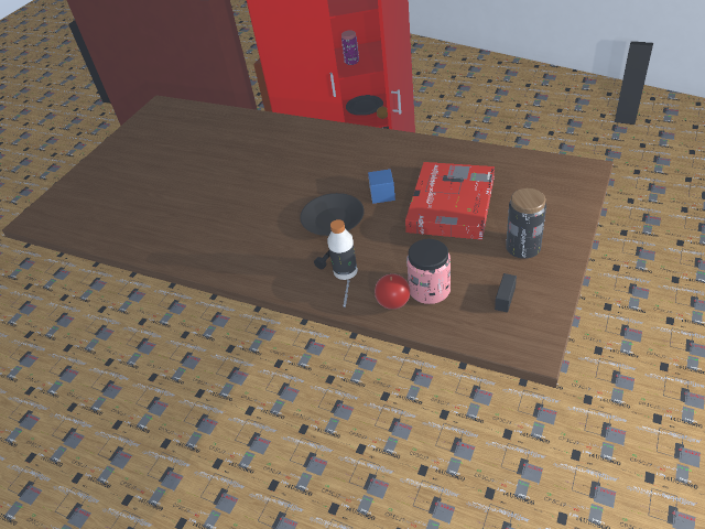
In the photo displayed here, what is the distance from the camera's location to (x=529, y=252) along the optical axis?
1405mm

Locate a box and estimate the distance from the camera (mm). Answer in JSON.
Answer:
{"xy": [451, 201], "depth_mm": 1531}

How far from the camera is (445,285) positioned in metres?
1.33

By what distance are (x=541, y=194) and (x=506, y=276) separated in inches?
7.41

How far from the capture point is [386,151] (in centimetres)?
177.4

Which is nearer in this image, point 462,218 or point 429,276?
point 429,276

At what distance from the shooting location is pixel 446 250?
1306 mm

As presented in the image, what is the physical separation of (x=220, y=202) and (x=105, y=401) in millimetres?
1124

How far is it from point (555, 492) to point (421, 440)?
0.44 m

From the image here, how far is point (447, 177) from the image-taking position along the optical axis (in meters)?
1.59

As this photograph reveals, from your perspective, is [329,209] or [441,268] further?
[329,209]

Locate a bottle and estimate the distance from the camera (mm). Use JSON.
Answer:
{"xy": [342, 251], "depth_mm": 1382}

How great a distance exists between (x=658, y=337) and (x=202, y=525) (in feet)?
5.57

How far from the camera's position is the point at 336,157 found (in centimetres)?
178.3

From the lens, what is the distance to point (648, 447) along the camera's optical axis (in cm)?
201.6

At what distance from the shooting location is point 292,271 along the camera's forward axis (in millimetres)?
1481

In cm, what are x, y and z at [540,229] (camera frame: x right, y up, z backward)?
(40.3, 7.4, -136.9)

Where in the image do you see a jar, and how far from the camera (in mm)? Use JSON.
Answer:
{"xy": [429, 271], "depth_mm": 1292}

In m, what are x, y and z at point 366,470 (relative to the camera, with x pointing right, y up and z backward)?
(0.045, -0.667, -2.073)

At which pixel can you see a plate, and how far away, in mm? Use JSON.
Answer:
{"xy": [331, 211], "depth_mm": 1614}

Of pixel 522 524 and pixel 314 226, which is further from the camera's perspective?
pixel 522 524
